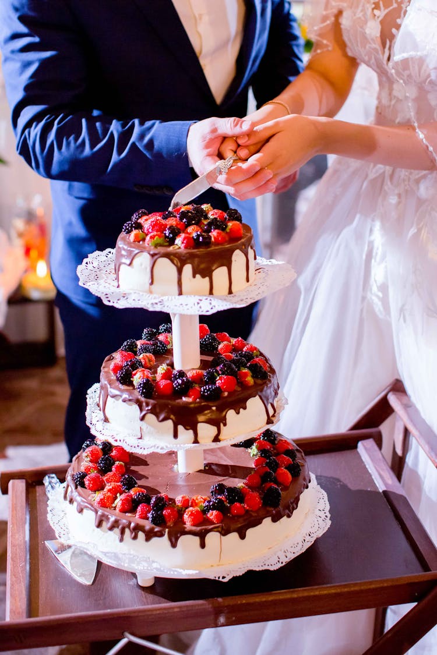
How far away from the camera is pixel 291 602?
1.24 meters

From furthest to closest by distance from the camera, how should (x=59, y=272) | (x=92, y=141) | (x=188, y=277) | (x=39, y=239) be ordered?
(x=39, y=239) > (x=59, y=272) > (x=92, y=141) > (x=188, y=277)

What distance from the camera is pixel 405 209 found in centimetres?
188

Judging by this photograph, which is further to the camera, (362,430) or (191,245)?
(362,430)

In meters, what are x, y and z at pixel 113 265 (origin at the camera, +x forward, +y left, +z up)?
(1.41, 0.20, 0.12)

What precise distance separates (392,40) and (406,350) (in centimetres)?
77

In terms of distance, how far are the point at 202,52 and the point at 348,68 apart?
1.46 ft

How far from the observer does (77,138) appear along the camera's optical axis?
166 cm

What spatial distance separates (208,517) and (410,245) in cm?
90

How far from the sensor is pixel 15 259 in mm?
3609

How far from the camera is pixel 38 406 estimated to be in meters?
3.58

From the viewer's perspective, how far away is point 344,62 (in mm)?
2027

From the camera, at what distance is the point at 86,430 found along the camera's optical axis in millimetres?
2014

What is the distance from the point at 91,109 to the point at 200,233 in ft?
2.46

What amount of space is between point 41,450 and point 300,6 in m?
2.65

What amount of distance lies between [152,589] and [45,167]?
989mm

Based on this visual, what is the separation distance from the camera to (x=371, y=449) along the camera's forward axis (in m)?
1.68

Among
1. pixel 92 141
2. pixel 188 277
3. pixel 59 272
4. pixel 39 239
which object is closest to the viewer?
pixel 188 277

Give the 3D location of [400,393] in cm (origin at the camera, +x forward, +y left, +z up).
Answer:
(174, -43, -16)

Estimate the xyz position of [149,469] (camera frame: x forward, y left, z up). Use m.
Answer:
(1.42, 0.13, -0.28)

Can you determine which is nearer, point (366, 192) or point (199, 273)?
point (199, 273)

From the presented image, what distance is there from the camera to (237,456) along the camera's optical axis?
1.46 metres

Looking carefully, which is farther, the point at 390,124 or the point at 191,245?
the point at 390,124
